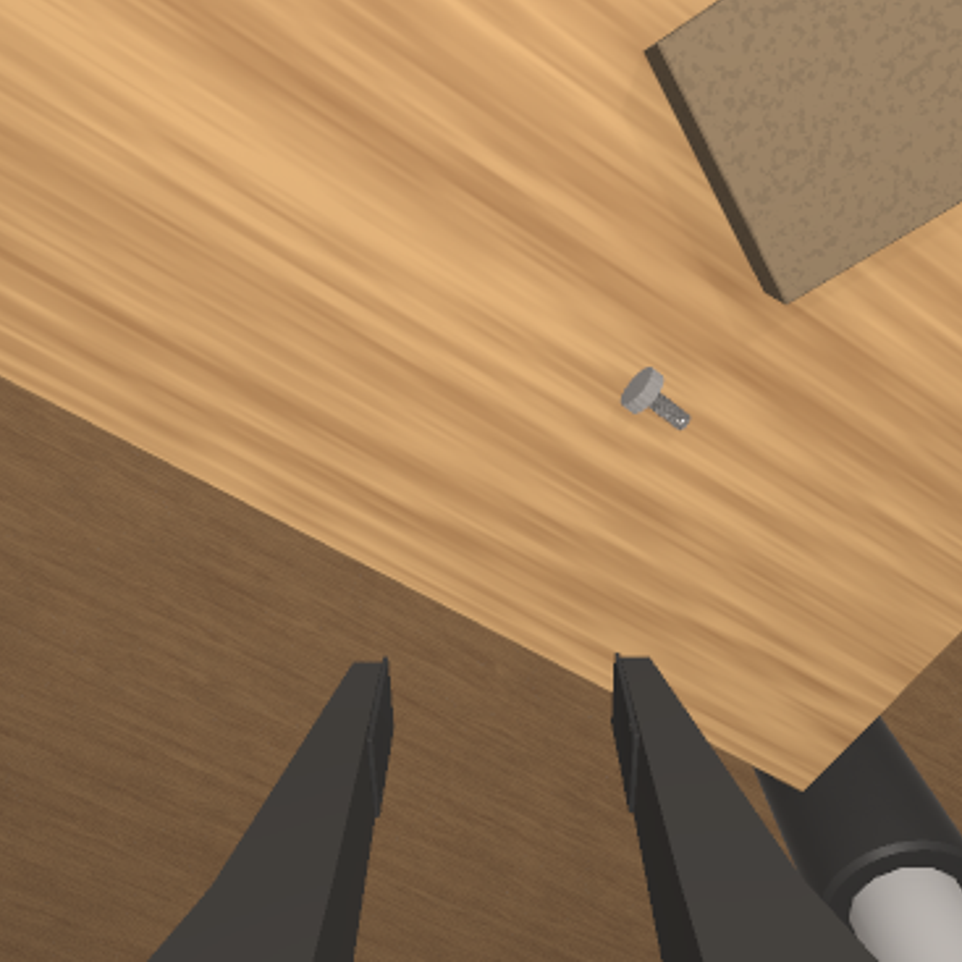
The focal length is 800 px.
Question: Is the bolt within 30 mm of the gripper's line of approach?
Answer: no

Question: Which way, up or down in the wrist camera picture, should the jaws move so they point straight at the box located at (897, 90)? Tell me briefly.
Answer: Shift up, then it points at the box.

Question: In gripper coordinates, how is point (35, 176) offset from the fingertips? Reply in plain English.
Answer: 171 mm left, 64 mm up and 213 mm forward, relative to the hand.

